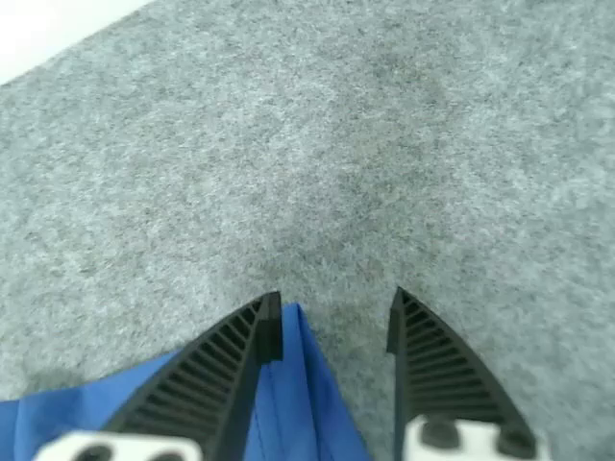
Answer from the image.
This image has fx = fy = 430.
Tell me the distance between the camera and pixel x=553, y=280. Report lengths in cm. Roughly is fine. Don't use digits. Answer: fourteen centimetres
is pixel x=207, y=131 further away than 39 centimetres from cam
True or false? Answer: false
i need the depth for pixel x=470, y=121
Report lengths in cm. Roughly is fine. Don't use digits. Answer: sixteen centimetres
I'd like to know which is nearer the camera: pixel x=527, y=93 or pixel x=29, y=139. Answer: pixel x=527, y=93
camera to pixel x=447, y=189 distance pls
Report lengths in cm. Roughly is fine. Don't use digits. Answer: sixteen centimetres
I'd like the distance from the camera to pixel x=367, y=291. Report lengths in cm. Roughly is fine. Don't use digits. Answer: fifteen centimetres
